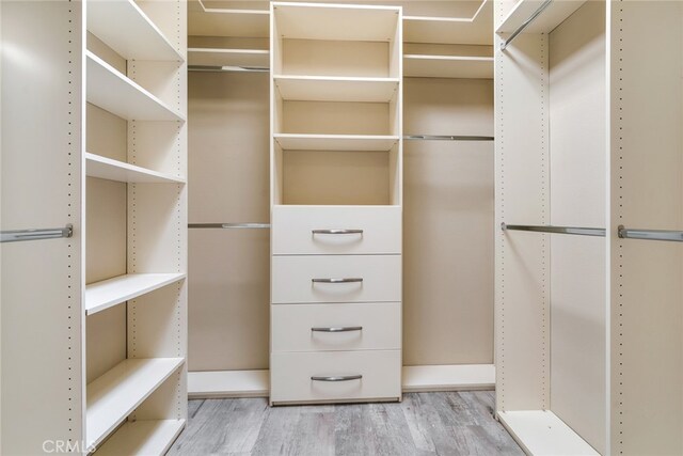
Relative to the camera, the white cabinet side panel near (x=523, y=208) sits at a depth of 5.9ft.
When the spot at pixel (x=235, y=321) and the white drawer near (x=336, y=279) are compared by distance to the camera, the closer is the white drawer near (x=336, y=279).
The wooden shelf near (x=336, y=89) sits 6.7ft from the camera.
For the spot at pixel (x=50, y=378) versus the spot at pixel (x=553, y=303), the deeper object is the spot at pixel (x=553, y=303).
